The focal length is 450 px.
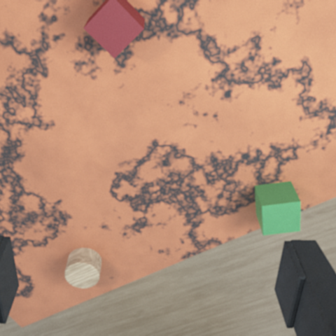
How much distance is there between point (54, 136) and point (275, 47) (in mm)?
207

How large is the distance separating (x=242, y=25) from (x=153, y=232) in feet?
0.73

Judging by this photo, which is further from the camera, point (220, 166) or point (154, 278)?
point (154, 278)

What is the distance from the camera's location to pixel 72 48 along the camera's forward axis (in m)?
0.37

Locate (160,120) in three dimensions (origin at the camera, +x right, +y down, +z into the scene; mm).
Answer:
(-7, -43, 406)

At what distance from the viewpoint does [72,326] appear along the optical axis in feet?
5.56

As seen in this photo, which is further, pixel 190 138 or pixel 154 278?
pixel 154 278

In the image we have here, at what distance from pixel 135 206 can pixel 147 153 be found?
0.06 m

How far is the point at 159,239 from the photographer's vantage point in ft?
1.56

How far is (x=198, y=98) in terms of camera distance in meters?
0.40

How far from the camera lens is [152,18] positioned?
0.36 meters

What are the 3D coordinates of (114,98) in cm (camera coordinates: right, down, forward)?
(-4.7, -6.1, 39.4)

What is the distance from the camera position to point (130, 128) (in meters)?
0.41

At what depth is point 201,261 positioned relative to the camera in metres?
1.54

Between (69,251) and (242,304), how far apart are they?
1.29 meters

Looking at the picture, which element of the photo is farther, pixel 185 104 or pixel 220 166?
pixel 220 166

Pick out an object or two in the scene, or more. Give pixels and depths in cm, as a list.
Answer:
- cube (115, 25): 33.0 cm
- block (277, 208): 41.6 cm
- cylinder (83, 268): 46.4 cm

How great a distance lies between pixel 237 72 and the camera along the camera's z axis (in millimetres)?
385
